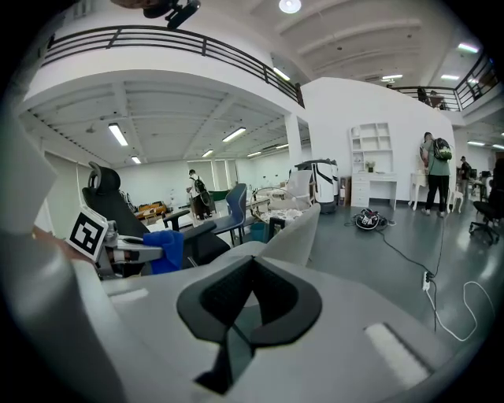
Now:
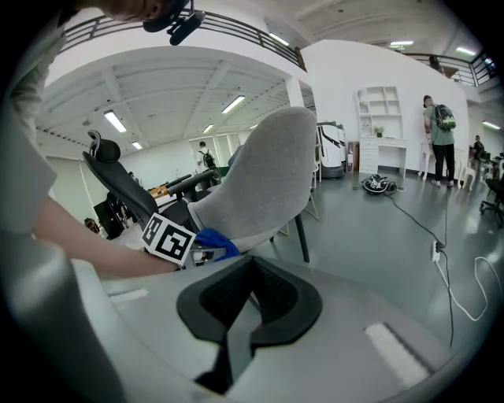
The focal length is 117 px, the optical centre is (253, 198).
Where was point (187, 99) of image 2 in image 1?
[190, 124]
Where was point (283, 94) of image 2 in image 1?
[281, 127]
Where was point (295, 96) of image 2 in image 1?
[293, 131]
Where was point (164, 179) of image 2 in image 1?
[158, 198]
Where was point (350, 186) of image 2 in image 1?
[342, 220]
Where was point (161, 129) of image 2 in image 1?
[161, 148]
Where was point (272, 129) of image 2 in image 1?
[284, 243]
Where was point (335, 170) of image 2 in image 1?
[328, 205]
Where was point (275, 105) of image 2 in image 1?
[272, 137]
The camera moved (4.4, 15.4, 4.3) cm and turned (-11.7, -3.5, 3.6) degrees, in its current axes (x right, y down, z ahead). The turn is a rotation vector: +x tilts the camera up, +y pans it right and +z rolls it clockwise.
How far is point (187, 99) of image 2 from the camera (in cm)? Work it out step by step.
Same point in image 1: (190, 124)
Lens distortion: too large to triangulate
Depth by eye ≈ 228.0 cm
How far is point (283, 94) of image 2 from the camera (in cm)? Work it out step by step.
Same point in image 1: (281, 127)
Lens distortion: too large to triangulate
Depth by eye ≈ 312.7 cm
